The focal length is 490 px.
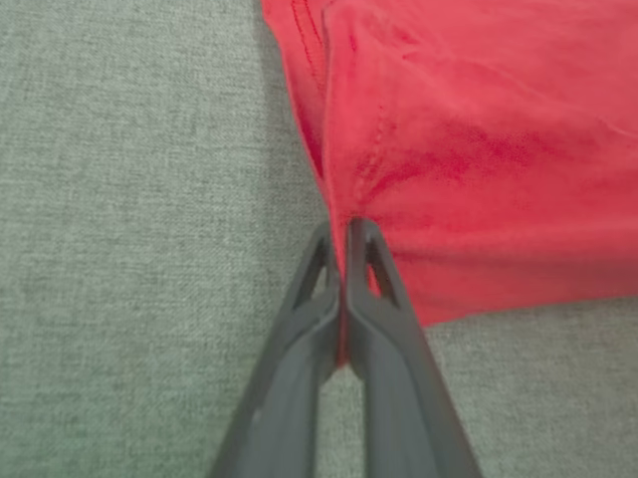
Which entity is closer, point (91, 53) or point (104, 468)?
point (104, 468)

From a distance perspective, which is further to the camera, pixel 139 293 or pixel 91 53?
pixel 91 53

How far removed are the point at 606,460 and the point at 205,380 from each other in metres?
0.11

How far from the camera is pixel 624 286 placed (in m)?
0.16

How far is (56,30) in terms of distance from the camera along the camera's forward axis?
152 mm

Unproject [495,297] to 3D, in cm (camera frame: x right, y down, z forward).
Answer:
(5.4, 1.8, 14.5)

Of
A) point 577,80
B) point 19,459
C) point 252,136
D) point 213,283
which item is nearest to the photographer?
point 19,459

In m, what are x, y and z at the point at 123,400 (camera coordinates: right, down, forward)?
(-0.042, 0.035, 0.108)

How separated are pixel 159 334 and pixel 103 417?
0.02 metres

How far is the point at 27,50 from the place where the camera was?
14.5cm

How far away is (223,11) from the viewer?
0.17 metres

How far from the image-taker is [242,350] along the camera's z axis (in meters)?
0.12

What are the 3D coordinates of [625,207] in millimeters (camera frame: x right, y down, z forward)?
(110, -11, 169)

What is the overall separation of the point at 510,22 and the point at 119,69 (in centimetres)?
17.0

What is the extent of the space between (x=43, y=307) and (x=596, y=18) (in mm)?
266

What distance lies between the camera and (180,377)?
0.11 meters

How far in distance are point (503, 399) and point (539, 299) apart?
0.124ft

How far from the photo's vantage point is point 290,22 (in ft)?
0.55

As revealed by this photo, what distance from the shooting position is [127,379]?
4.34 inches

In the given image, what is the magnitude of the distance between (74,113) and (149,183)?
0.104 ft

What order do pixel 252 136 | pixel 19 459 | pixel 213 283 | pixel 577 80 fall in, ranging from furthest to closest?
1. pixel 577 80
2. pixel 252 136
3. pixel 213 283
4. pixel 19 459

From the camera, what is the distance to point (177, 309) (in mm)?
119
